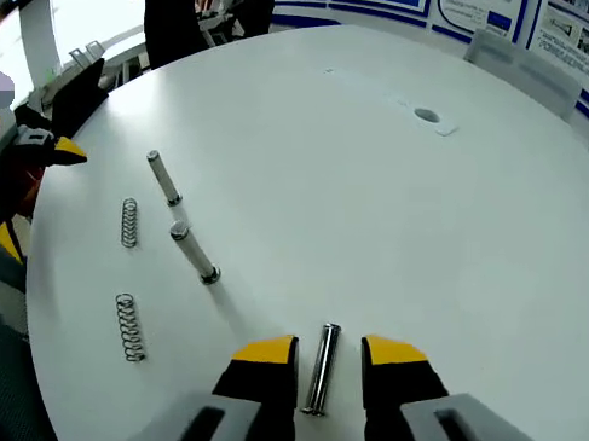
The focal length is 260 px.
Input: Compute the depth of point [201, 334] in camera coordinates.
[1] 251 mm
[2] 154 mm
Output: [2]
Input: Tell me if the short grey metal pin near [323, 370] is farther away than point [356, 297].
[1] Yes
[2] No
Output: [2]
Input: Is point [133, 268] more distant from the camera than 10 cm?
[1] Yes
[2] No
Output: [1]
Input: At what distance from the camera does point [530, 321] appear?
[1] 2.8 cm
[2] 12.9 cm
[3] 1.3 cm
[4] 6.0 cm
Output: [2]
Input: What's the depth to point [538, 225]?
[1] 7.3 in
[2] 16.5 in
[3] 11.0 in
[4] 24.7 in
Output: [1]
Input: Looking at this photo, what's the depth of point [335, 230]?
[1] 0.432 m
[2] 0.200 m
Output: [2]
